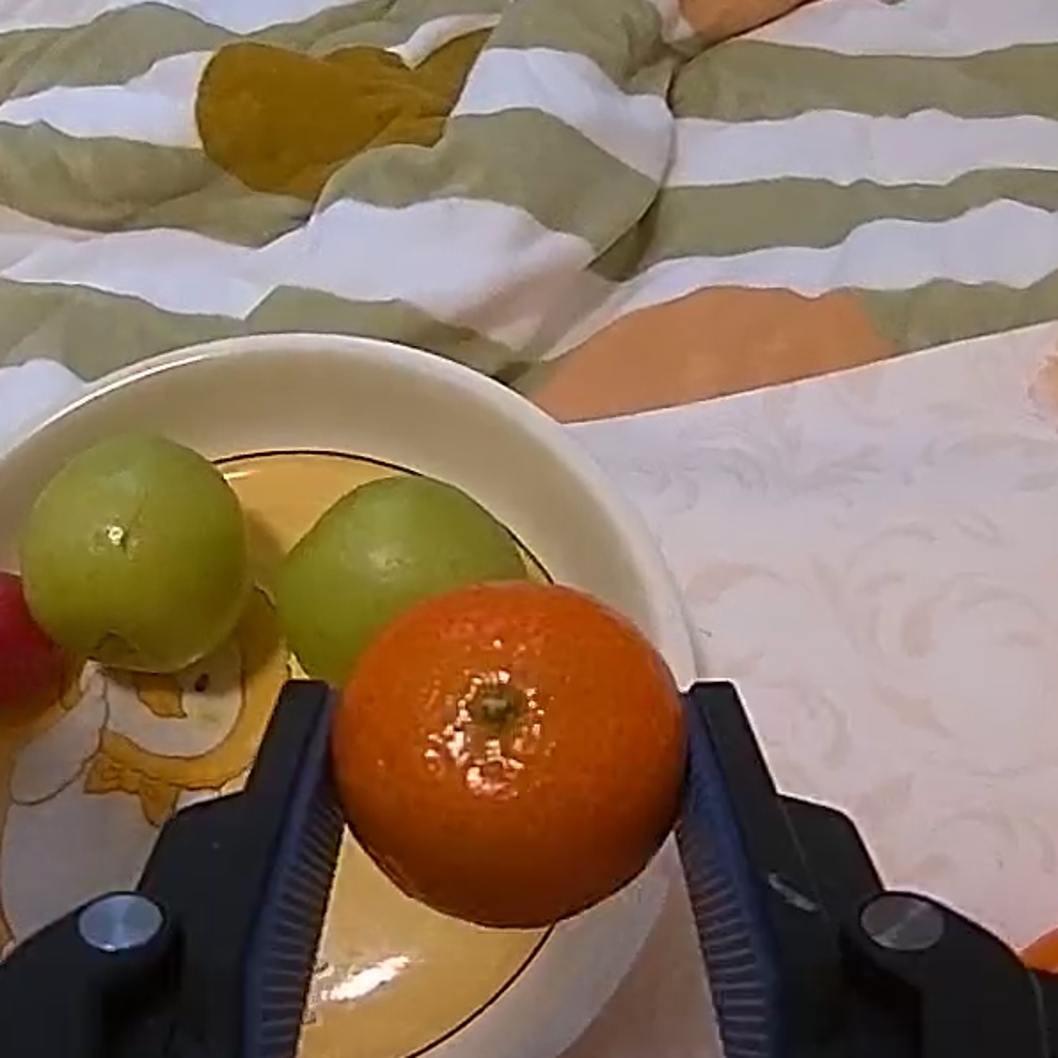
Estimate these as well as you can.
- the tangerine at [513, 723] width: 3.4 cm
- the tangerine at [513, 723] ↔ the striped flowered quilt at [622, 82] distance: 57.8 cm
